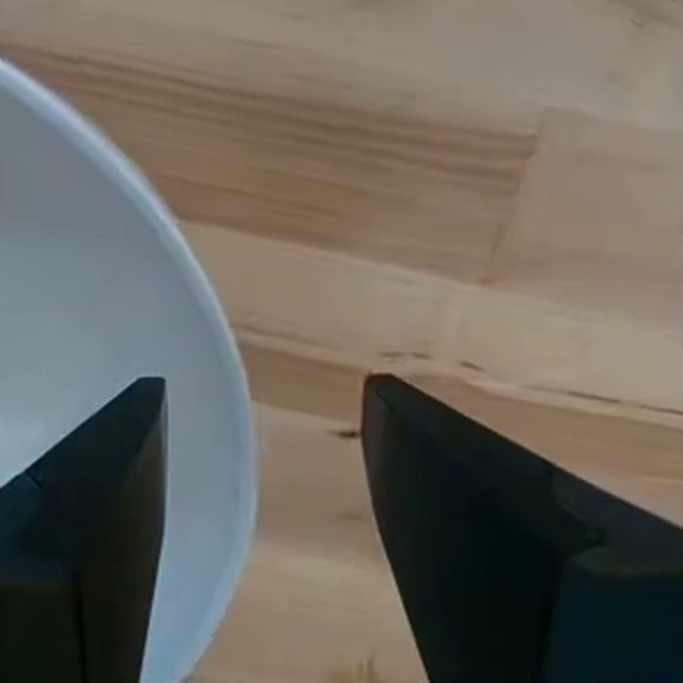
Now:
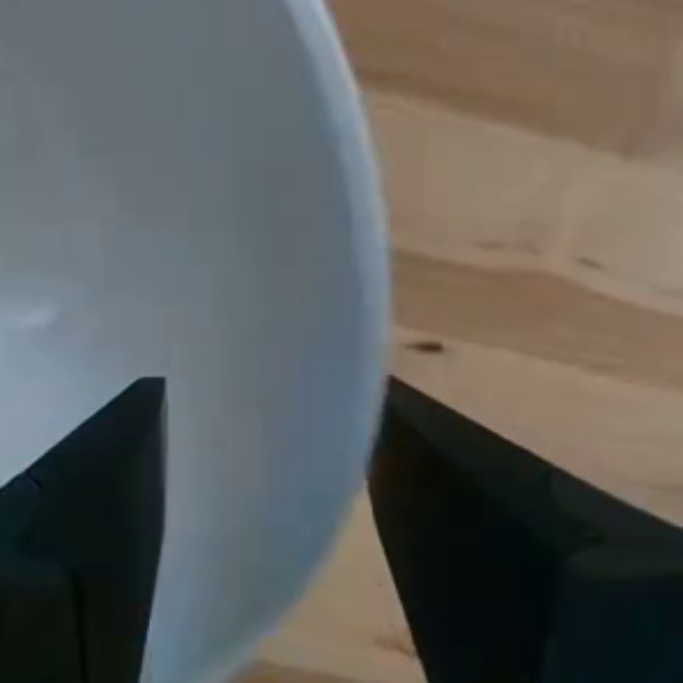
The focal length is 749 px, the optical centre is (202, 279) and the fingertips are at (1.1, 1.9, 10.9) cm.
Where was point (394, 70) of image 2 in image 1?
[296, 225]
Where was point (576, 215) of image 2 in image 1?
[453, 330]
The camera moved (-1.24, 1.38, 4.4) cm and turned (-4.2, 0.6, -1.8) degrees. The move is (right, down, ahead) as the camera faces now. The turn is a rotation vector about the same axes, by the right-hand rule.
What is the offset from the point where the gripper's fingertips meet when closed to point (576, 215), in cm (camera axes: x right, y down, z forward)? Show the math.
Same point in image 1: (453, 330)
Lens distortion: small
With the camera's turn undone = (453, 330) rotated by (4.2, -0.6, 1.8) degrees = (443, 283)
Disparity in x = 443 − 576 = -133 px
Pixels from centre = 443 − 202 = 241 px
Depth = (focal length × move right − pixels from centre × move ahead) ÷ disparity = (749 × (-1.24) − 241 × 4.4) ÷ (-133) = (-928.76 − 1060.4) ÷ (-133) = -1989.16 ÷ (-133) = 15.0 cm
Right of the camera = (x − centre x) × depth ÷ focal length = (576 − 202) × 15.0 ÷ 749 = 7.5 cm
Down from the camera = (y − centre y) × depth ÷ focal length = (215 − 279) × 15.0 ÷ 749 = -1.3 cm
Offset = (right, down, depth) − fingertips = (7.5, -1.3, 15.0) − (1.1, 1.9, 10.9) = (6.4, -3.2, 4.1) cm
Is that point where the fingertips would close? no
